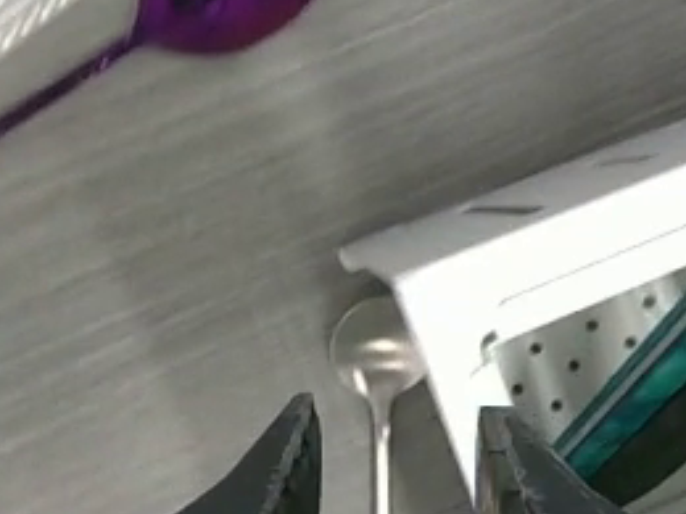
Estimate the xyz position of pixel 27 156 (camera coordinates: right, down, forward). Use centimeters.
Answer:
(-8.6, -2.7, 29.4)

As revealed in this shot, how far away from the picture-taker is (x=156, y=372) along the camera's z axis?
298 mm

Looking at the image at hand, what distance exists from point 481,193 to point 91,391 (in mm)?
125

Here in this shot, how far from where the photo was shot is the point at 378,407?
30.0 cm

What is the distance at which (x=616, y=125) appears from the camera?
0.305 m

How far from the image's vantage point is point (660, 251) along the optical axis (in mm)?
174

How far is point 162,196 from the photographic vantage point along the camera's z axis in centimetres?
29.6

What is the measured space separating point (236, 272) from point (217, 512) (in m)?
0.198

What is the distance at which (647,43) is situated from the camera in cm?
30.5

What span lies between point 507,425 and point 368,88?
180 millimetres

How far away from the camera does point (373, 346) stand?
0.292m

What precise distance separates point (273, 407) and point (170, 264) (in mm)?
50

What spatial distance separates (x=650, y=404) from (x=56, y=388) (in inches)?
6.50

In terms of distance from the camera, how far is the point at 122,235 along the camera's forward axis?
296 millimetres

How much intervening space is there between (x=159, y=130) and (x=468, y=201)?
90 mm

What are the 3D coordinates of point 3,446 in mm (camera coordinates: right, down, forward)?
(-94, 53, 295)

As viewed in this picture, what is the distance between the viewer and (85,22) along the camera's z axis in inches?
11.56

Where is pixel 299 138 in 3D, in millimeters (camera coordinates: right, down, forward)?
(-12, -34, 299)
